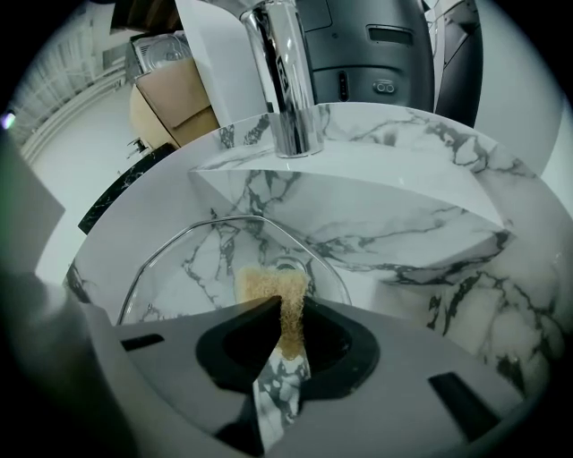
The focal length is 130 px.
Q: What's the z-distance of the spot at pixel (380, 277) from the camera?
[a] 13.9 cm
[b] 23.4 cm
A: [a]
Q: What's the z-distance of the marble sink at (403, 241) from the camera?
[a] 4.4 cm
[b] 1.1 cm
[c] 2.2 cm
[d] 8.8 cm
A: [d]
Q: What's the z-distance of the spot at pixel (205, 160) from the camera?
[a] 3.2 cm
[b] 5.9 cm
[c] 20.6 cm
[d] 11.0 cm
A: [c]
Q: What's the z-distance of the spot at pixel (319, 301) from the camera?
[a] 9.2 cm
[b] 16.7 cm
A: [a]
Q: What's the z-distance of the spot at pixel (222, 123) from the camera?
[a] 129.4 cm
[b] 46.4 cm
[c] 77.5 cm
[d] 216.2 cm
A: [b]
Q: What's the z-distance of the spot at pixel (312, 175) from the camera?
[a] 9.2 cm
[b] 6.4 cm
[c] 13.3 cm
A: [a]
